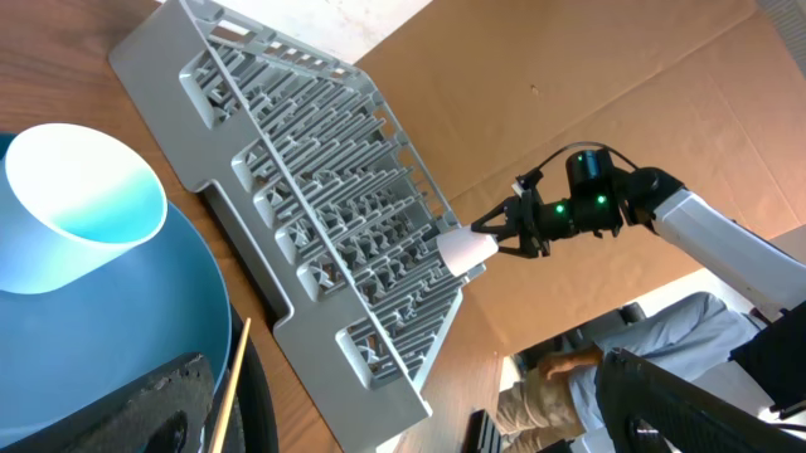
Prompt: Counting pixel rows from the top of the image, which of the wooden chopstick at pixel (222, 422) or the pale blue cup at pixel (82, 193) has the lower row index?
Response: the pale blue cup

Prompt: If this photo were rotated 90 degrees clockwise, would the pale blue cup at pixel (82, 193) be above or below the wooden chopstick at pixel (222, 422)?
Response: above

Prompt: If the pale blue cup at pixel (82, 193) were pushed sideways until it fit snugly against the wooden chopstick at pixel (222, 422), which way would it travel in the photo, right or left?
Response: right

